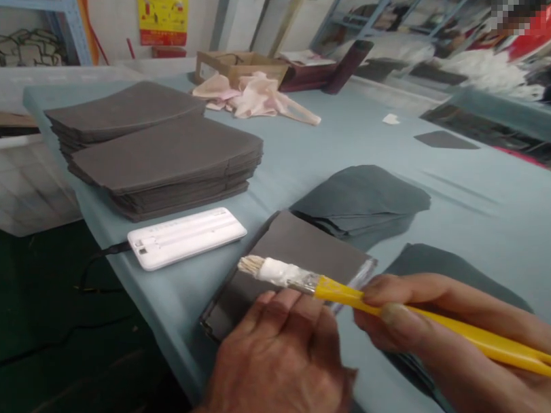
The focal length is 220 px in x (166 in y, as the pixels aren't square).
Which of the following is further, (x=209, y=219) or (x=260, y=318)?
(x=209, y=219)

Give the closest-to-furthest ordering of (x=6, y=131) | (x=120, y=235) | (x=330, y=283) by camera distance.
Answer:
(x=330, y=283), (x=120, y=235), (x=6, y=131)

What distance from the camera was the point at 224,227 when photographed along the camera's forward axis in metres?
0.280

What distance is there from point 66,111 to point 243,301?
14.34 inches

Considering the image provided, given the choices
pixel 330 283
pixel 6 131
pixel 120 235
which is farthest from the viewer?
pixel 6 131

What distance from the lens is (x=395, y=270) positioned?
0.391 meters

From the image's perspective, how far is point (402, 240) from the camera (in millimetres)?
460

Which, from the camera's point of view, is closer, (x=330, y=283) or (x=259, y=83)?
(x=330, y=283)

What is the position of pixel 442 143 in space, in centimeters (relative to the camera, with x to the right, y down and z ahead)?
(49.4, -26.2, 93.1)

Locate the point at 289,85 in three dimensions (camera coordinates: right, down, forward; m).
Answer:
(0.036, -0.611, 0.919)

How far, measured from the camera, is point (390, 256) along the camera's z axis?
41.7cm

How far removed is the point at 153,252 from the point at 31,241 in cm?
110.1

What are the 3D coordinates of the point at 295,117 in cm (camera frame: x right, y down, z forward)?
(4.4, -34.3, 69.8)

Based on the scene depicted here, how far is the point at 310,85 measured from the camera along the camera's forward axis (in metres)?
0.993

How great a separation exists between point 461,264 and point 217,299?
0.395 metres

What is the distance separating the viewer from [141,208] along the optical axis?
0.798 ft

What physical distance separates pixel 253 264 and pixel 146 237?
0.456 feet

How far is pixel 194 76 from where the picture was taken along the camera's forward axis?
2.334 ft

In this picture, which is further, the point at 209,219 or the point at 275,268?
the point at 209,219

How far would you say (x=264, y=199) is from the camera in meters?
0.388

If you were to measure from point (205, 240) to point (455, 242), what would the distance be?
428 millimetres

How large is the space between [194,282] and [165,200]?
0.467ft

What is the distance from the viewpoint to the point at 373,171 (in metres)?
0.481
